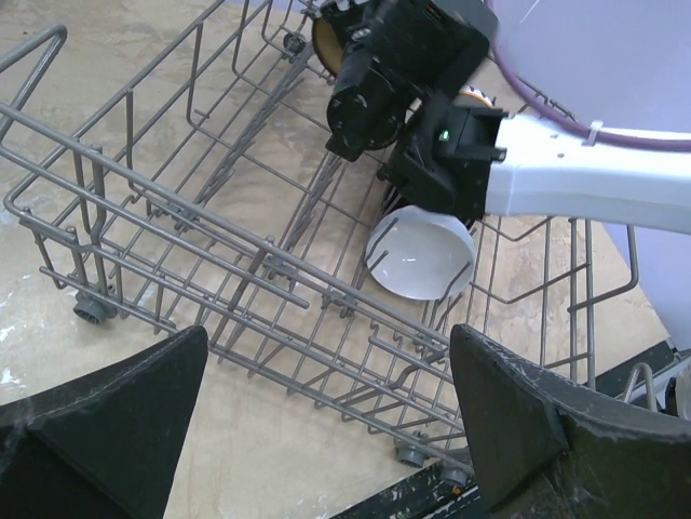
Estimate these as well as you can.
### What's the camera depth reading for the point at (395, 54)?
10.3 inches

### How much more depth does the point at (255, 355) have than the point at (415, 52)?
6.3 inches

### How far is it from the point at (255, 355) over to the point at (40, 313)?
7.5 inches

